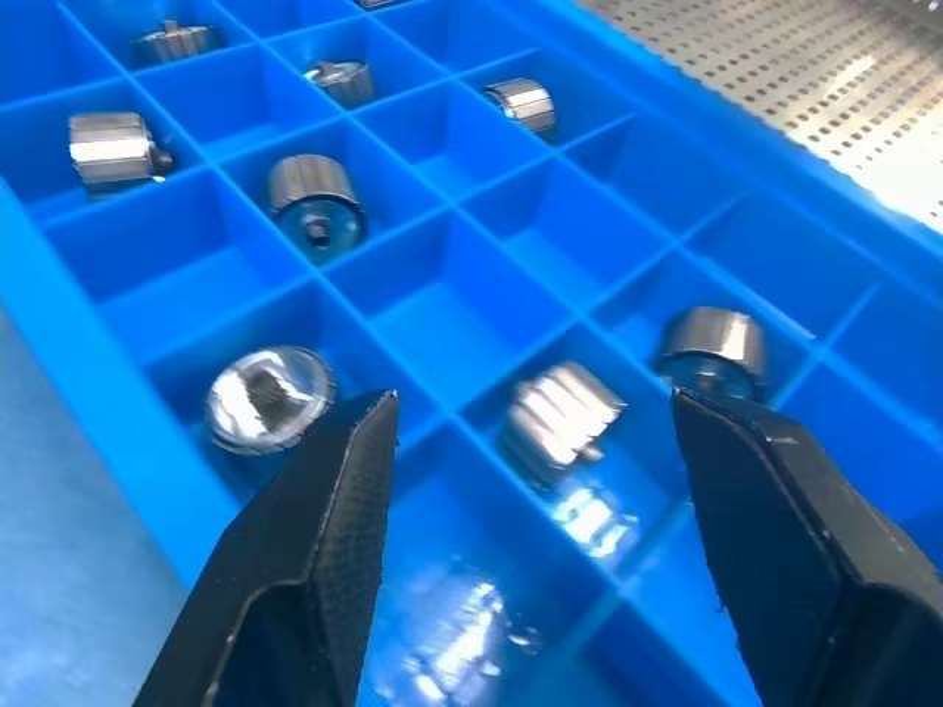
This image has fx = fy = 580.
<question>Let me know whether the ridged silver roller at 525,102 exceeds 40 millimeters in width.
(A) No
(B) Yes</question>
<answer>(A) No</answer>
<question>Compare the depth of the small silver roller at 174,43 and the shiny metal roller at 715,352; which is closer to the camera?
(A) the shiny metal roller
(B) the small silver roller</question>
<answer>(A) the shiny metal roller</answer>
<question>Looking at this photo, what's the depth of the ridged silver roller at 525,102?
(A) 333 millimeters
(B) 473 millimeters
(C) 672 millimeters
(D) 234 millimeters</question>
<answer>(D) 234 millimeters</answer>
